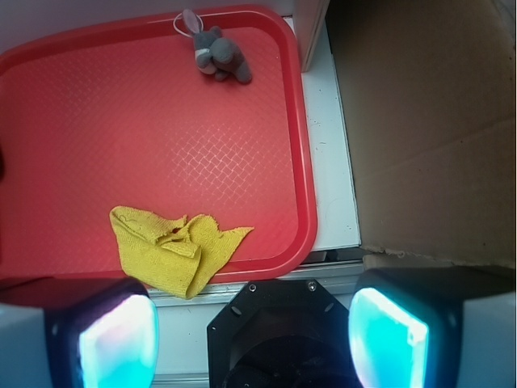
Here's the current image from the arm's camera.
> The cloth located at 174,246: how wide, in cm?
Roughly 8.6 centimeters.
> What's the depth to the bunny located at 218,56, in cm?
Roughly 27.8 centimeters.
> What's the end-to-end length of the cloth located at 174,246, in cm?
Roughly 13.2 centimeters.
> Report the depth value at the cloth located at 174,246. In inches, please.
Roughly 11.6 inches.
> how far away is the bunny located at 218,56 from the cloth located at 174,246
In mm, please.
Roughly 211 millimeters.
